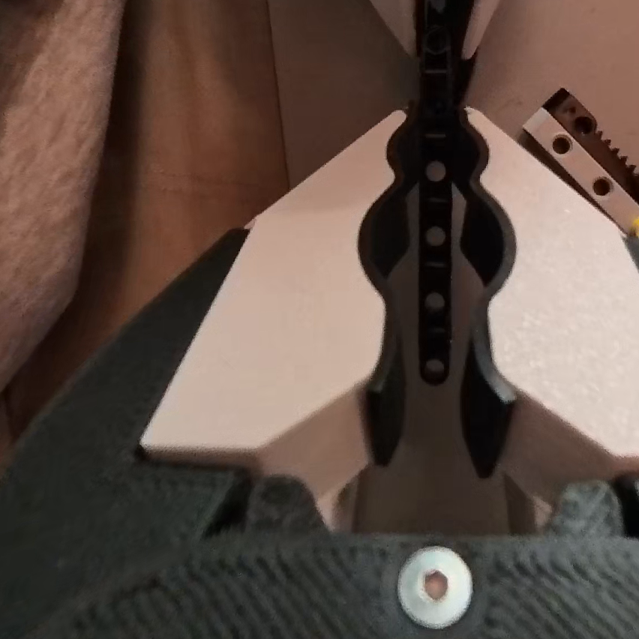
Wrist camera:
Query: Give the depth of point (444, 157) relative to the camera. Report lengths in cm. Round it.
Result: Maybe 13 cm.
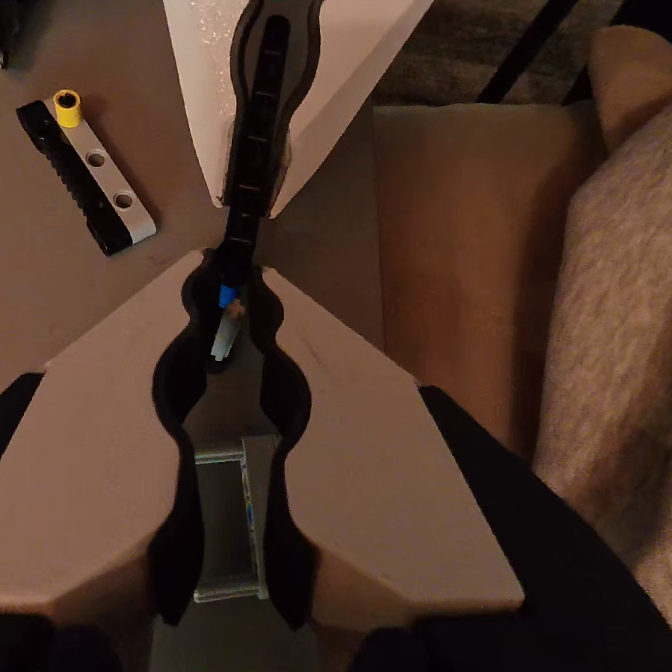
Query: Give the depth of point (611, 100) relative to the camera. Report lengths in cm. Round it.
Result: Maybe 26 cm.
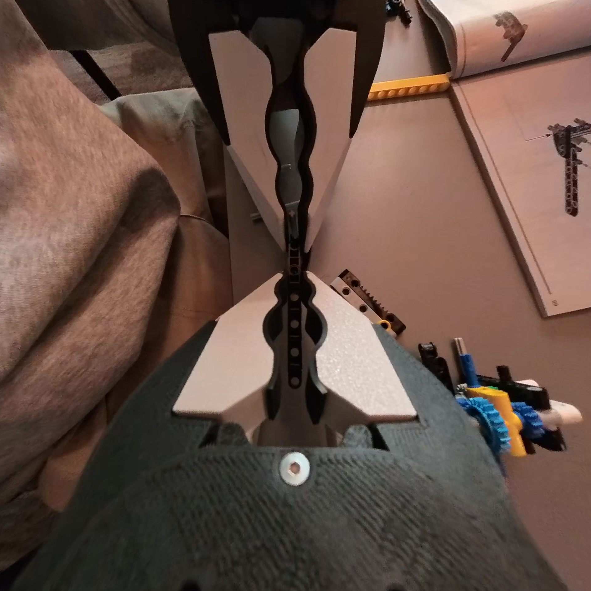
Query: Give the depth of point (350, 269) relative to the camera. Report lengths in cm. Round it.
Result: Maybe 18 cm.
